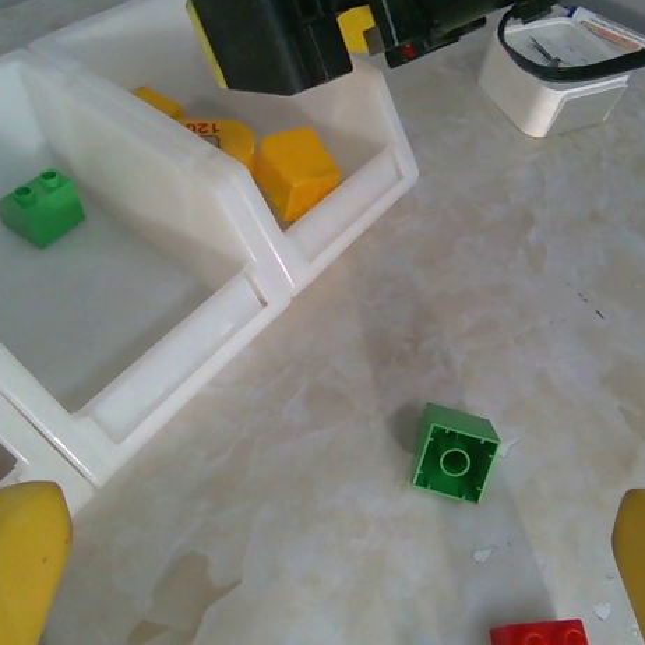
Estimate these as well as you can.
If the gripper's lateral error is its position minus the small white clock near x=545, y=108's, with leftward positive in the camera view, is that error positive or negative?
[A] positive
[B] negative

[A]

After a left-right mirror of this image, would the small white clock near x=545, y=108 sit in the left or right half?
[A] left
[B] right

[A]

